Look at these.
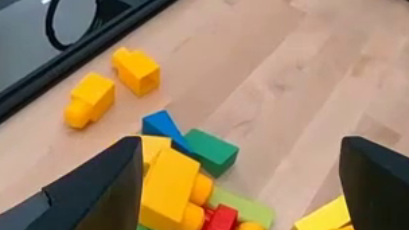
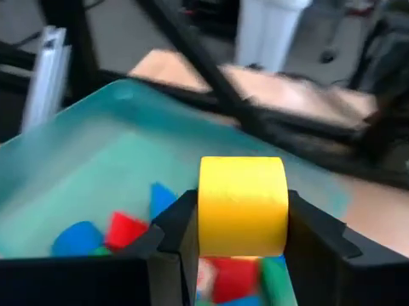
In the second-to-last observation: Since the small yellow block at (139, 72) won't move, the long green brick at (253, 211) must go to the left in the image to meet it.
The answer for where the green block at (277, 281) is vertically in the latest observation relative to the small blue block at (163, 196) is down.
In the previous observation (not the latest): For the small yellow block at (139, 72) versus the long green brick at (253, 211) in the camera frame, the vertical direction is up.
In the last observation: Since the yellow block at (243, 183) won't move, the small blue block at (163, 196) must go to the right in the image to meet it.
